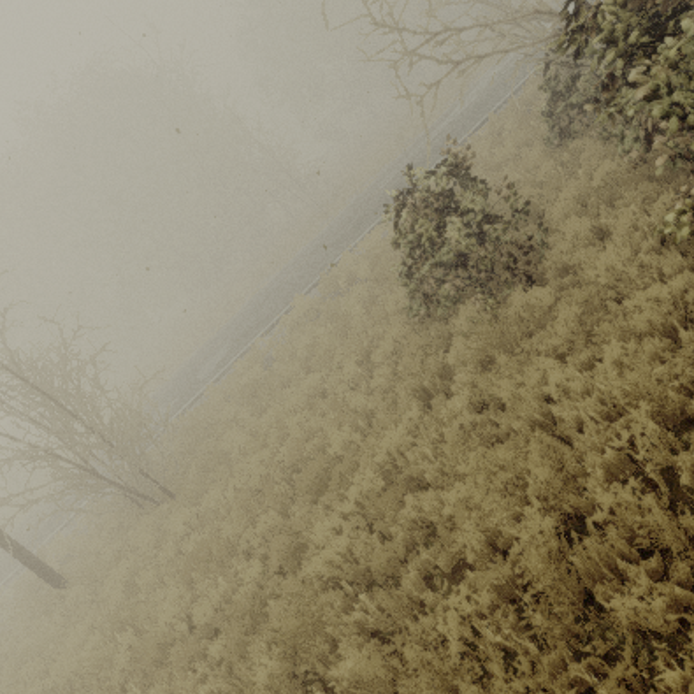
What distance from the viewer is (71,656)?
11132 mm

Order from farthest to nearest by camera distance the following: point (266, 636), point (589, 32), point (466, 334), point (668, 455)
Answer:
1. point (466, 334)
2. point (266, 636)
3. point (589, 32)
4. point (668, 455)

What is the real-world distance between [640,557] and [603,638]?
674 mm

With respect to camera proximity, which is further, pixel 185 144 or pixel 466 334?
pixel 185 144

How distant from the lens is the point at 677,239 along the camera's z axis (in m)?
6.46

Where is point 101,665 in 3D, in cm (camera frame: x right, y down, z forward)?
(-411, 517, 1006)

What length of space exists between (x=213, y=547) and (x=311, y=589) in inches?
107

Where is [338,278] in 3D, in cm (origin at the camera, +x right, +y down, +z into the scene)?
(-28, -212, 1662)

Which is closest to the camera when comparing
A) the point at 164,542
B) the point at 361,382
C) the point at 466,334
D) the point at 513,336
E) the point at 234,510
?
the point at 513,336

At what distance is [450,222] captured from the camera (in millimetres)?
8881

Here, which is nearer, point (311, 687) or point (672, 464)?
point (672, 464)

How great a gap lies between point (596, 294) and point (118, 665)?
9.01 m

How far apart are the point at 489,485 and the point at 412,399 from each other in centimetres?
269

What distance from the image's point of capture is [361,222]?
20.4 metres

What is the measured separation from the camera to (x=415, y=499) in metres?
7.10

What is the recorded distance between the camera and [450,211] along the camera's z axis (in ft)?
28.6

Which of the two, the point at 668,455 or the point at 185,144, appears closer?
the point at 668,455

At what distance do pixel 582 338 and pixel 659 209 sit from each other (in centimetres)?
204

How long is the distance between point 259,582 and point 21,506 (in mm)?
7349

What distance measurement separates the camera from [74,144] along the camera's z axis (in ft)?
107

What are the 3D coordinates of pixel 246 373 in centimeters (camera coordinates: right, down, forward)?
(-275, 62, 1546)

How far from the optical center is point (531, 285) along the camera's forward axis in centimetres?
868
